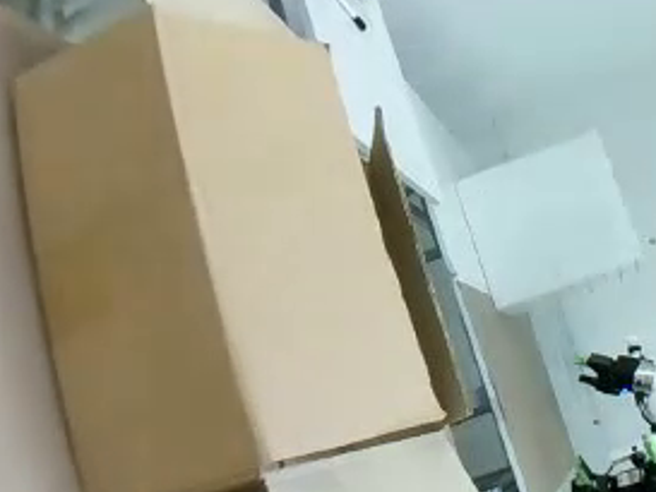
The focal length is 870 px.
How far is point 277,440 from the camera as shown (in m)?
0.376

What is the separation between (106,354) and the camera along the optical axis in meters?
0.395

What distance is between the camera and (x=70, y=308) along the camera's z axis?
40.7 cm

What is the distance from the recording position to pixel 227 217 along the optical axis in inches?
16.47

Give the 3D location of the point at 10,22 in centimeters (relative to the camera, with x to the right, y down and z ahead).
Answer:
(-18.4, -12.9, 47.0)

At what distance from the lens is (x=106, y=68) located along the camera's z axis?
1.462ft

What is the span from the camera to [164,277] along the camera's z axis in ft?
1.295

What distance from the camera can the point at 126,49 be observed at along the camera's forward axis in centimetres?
44.2

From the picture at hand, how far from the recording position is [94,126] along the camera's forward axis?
0.438 metres

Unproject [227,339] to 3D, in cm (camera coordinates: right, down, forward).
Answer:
(-4.5, 4.0, 37.8)

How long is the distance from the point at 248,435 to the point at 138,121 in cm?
16.8

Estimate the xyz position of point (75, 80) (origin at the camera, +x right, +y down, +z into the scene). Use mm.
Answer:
(-136, -89, 450)

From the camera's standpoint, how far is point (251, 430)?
36.6 cm
